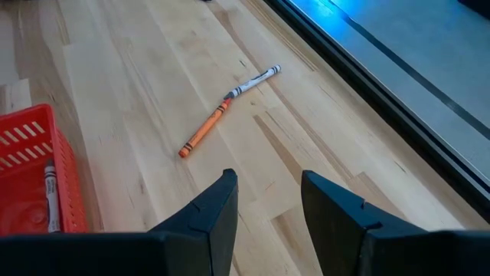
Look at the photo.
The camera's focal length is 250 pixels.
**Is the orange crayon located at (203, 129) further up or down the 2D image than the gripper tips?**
The orange crayon located at (203, 129) is further up in the 2D image.

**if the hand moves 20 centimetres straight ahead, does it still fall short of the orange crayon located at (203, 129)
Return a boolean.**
false

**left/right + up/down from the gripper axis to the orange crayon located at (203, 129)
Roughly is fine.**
Go 6 centimetres to the left and 3 centimetres down.

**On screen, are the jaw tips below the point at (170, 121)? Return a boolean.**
True.

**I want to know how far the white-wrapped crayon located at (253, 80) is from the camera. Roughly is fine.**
It's 32 centimetres away.

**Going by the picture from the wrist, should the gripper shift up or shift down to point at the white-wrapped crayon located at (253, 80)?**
Direction: up.

